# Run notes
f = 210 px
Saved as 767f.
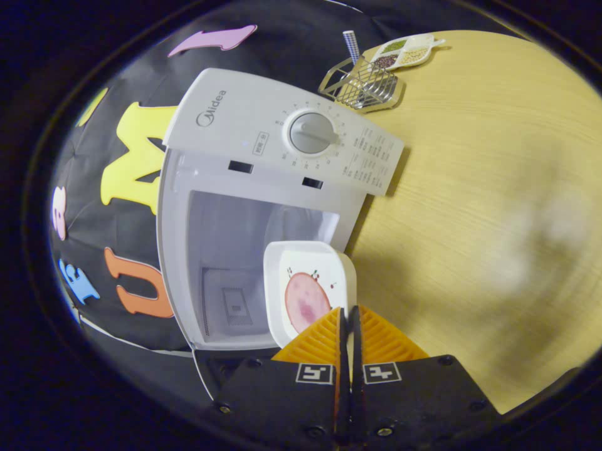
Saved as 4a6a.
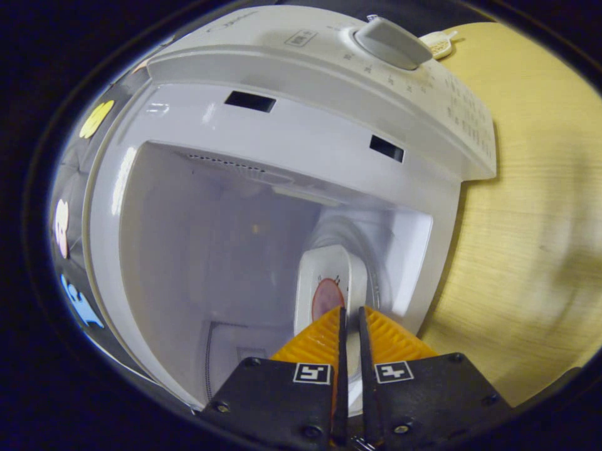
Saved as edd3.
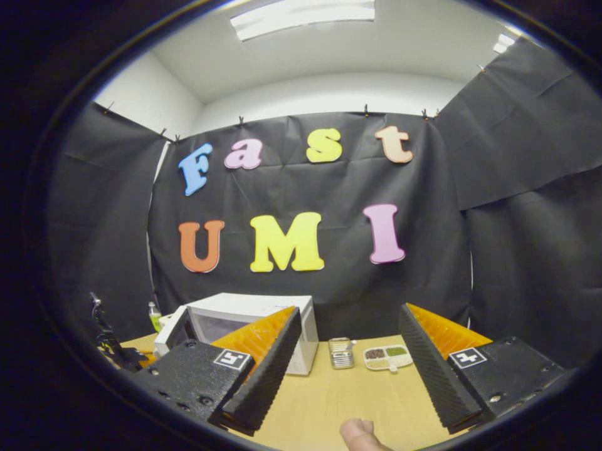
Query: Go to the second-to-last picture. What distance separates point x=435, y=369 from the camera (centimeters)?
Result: 4.3 cm
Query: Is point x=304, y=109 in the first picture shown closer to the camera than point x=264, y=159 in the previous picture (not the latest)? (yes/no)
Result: No
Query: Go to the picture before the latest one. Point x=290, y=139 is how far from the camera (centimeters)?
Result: 8.7 cm
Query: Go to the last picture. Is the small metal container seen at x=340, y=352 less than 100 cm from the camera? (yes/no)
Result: Yes
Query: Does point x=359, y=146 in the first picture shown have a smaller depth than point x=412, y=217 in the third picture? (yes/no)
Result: Yes
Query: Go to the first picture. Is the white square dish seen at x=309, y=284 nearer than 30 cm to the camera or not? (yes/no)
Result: Yes
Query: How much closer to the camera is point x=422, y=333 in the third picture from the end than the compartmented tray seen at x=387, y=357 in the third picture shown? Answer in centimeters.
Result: 34.6 cm
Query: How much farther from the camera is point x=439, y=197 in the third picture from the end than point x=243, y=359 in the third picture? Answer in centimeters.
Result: 9.7 cm
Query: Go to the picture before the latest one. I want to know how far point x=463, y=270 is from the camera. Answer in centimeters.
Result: 11.9 cm
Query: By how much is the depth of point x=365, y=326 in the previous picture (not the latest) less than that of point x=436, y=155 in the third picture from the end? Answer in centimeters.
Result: 7.2 cm
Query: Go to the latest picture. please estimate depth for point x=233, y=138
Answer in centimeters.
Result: 113.2 cm
